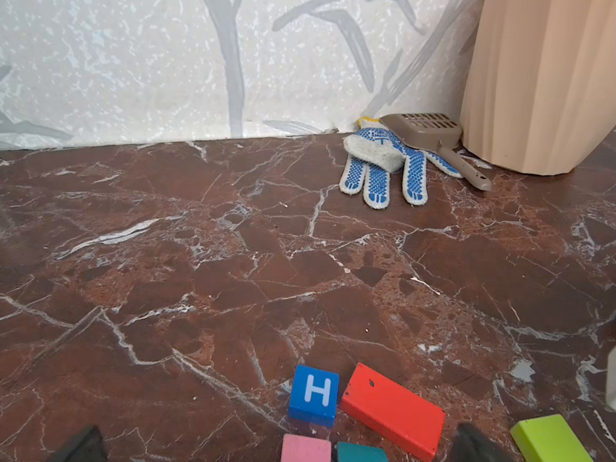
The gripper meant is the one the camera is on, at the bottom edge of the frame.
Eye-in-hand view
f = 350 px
Aiming the tool tip at the lime green block at [558, 459] without moving forward requires 17 cm to the right and 11 cm down.
The forward offset of the lime green block at [558, 459] from the gripper's fingertips along the tool axis is 7 cm.
Taken left-right from the claw, the red block at [394, 411] is located 8 cm to the right.
The horizontal offset in the image from the tool tip to the blue cube at [314, 385] is 3 cm to the right.
To bring the tool in line with the glove, nudge it right.
